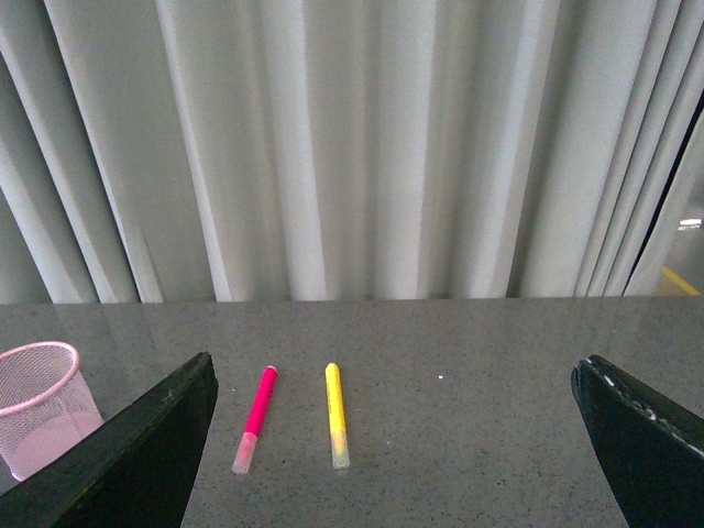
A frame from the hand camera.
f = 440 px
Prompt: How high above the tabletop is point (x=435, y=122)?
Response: Around 26.3 cm.

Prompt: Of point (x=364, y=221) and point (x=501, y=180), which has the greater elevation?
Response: Point (x=501, y=180).

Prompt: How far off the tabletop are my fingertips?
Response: Around 28.7 cm.

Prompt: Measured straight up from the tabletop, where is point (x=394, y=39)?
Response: Around 35.2 cm.

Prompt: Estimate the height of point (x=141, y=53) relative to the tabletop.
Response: Around 34.3 cm.

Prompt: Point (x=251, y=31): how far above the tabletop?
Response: Around 36.4 cm.

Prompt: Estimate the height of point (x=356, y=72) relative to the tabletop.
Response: Around 31.4 cm.

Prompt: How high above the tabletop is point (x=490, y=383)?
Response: Around 0.0 cm.

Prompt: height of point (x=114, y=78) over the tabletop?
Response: Around 31.8 cm.

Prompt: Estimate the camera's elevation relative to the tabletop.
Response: Around 35.4 cm.

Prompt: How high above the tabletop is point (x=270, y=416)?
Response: Around 0.0 cm.

